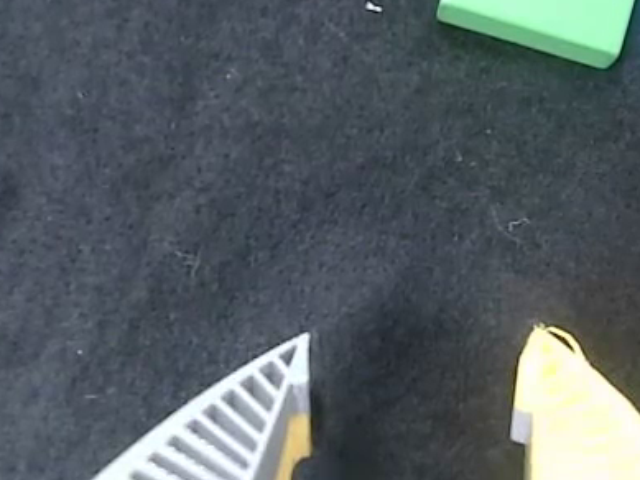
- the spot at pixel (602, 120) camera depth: 151 millimeters
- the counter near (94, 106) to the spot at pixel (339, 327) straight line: 68 millimeters
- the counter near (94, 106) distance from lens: 157 millimeters
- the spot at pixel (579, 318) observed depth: 146 millimeters
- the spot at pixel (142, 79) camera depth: 158 millimeters
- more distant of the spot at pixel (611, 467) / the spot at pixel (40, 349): The spot at pixel (40, 349)
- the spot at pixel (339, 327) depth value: 148 millimeters
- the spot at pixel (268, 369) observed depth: 120 millimeters
